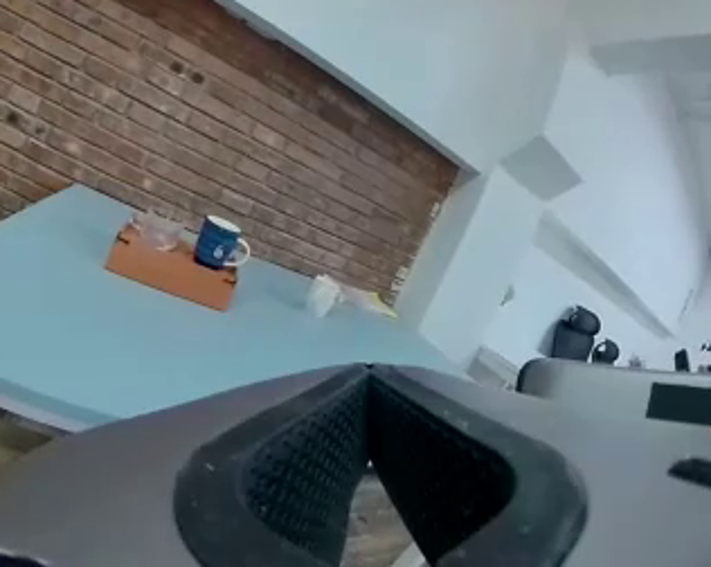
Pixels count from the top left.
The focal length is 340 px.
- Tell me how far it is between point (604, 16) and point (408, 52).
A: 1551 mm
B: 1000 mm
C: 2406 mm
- B
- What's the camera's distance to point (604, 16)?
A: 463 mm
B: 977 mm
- B
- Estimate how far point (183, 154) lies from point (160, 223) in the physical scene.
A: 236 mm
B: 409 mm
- B
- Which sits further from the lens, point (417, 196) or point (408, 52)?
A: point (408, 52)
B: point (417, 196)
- B
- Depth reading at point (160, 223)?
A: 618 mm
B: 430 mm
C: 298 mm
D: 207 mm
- A
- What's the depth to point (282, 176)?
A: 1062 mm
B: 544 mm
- A
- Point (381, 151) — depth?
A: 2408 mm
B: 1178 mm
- B
